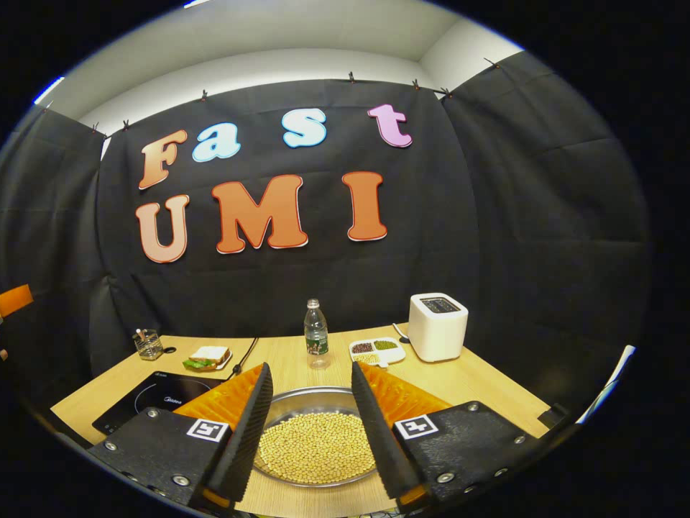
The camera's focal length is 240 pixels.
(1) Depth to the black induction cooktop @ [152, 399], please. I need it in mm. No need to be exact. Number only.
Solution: 253
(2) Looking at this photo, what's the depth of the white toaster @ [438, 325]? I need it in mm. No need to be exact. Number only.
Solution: 495
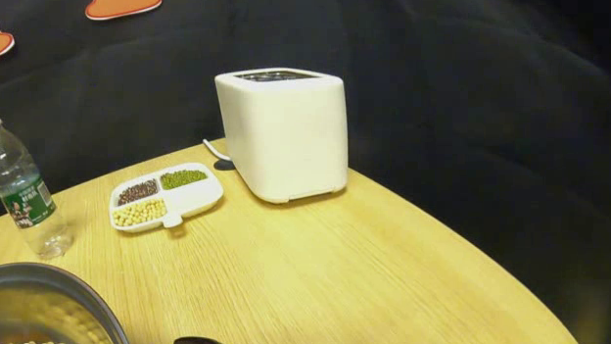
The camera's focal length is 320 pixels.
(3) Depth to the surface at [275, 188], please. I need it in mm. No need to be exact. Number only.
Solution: 348
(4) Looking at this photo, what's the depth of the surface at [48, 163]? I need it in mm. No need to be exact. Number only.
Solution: 483
